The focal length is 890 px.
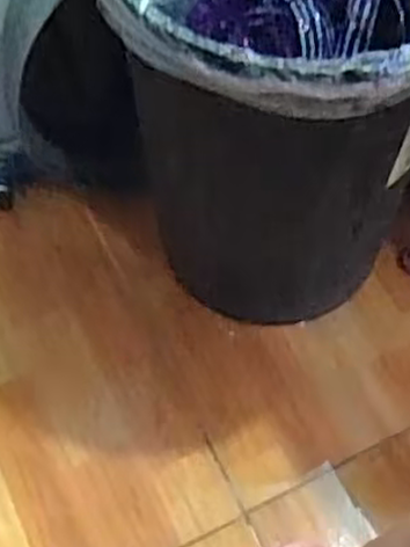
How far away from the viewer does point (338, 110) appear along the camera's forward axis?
75.9 centimetres

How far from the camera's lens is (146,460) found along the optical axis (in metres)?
1.093

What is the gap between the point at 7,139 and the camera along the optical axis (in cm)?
128.4

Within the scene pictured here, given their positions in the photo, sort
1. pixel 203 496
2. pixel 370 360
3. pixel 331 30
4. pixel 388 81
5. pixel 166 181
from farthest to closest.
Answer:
1. pixel 370 360
2. pixel 203 496
3. pixel 166 181
4. pixel 331 30
5. pixel 388 81

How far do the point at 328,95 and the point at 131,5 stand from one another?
0.181 meters

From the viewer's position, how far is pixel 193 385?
1.148m

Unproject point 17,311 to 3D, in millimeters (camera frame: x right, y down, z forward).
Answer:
(-248, 50, 1205)

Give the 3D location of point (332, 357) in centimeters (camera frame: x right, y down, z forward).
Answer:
(17.2, 11.2, 117.6)

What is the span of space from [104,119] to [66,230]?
0.230 metres

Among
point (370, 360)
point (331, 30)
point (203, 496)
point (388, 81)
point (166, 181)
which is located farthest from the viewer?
point (370, 360)

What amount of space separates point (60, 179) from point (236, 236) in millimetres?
328

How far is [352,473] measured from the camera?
1069mm

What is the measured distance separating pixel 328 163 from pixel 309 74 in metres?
0.248

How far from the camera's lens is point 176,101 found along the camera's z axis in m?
0.824

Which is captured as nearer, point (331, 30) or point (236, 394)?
point (331, 30)

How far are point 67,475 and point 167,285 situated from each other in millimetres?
291

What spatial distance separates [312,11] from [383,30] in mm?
109

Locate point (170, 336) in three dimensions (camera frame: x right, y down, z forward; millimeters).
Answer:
(-45, 84, 1191)

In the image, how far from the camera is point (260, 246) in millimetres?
1078

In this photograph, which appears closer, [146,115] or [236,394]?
[146,115]

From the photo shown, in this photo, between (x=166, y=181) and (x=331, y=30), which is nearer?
(x=331, y=30)

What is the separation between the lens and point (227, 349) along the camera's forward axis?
3.881ft

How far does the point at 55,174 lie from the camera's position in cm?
125.6
